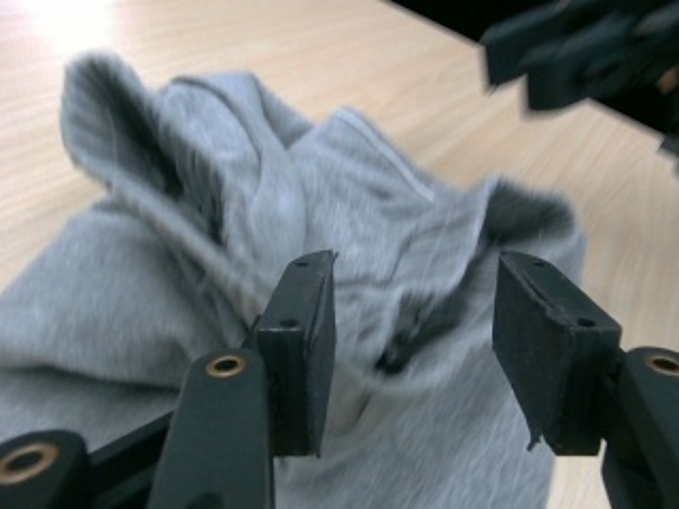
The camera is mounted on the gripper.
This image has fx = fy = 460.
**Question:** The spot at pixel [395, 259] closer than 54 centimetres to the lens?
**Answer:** yes

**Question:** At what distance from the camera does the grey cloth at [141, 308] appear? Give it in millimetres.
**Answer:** Estimated at 155 millimetres.

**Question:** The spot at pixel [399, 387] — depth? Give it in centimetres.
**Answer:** 14.8 centimetres from the camera.

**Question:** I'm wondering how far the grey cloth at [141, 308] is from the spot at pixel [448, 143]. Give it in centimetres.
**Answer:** Just about 26.3 centimetres.

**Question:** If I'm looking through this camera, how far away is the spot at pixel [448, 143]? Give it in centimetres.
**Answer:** Approximately 34.7 centimetres.

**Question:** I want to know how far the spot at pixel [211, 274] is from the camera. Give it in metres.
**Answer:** It's about 0.151 metres away.

